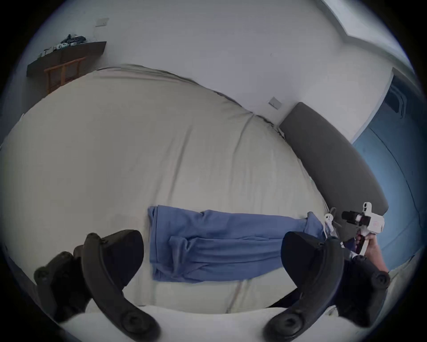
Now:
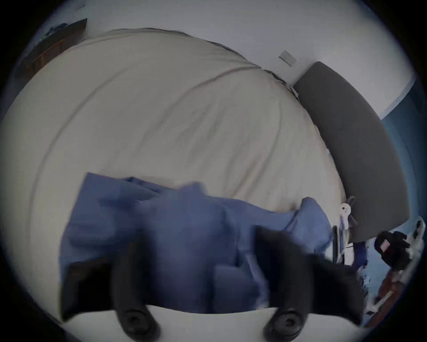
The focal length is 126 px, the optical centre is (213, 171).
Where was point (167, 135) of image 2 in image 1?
[240, 188]
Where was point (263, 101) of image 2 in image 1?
[265, 156]
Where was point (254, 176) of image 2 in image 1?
[271, 202]
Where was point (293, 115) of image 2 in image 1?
[283, 158]
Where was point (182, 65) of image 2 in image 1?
[221, 136]
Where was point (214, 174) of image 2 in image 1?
[259, 203]
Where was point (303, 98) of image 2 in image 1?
[288, 135]
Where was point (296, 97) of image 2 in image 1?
[283, 136]
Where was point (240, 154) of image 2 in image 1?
[264, 193]
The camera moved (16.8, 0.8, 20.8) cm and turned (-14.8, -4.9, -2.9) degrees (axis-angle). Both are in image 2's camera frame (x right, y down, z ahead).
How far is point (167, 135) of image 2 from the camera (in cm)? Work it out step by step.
Same point in image 1: (240, 188)
Lens distortion: small
With the camera's turn undone = (240, 188) rotated by (14.8, 4.9, 2.9) degrees = (251, 157)
Shift in x = 251 - 167 = 84 px
Pixels from centre = 251 - 213 = 38 px
Depth = (focal length × move right - pixels from centre × move ahead) / shift = (126 × 16.8 - 38 × 20.8) / 84 = (2116.8 - 790.4) / 84 = 1326.4 / 84 = 15.8 cm
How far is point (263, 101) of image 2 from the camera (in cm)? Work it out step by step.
Same point in image 1: (265, 156)
Lens distortion: too large to triangulate
Estimated depth ≈ 35.1 cm
